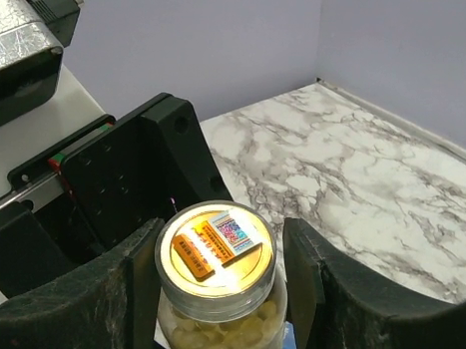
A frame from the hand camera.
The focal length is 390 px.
**Question:** what depth is the pill bottle near (224, 295) at
[cm]
**Answer:** About 11.6 cm.

**Question:** what depth is the lid near (217, 245) at
[cm]
**Answer:** About 12.9 cm.

**Question:** width of the lid near (217, 245)? [cm]
**Answer:** My estimate is 3.8 cm.

